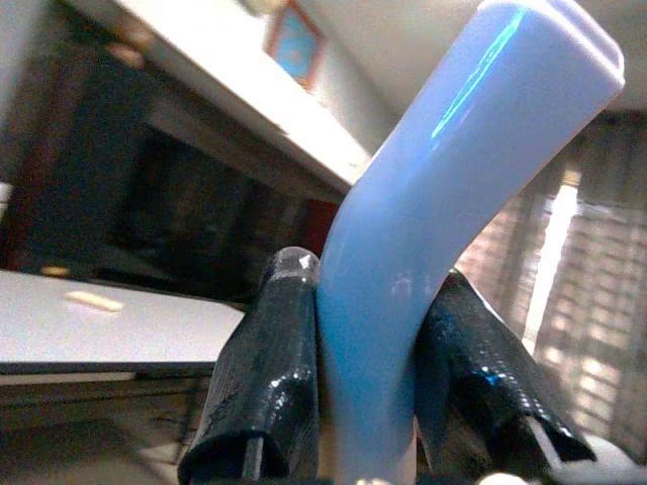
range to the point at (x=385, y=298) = 2.6 inches
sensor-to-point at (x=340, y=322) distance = 2.7 inches
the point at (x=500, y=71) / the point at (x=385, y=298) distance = 1.5 inches
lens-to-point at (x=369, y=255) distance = 2.6 inches
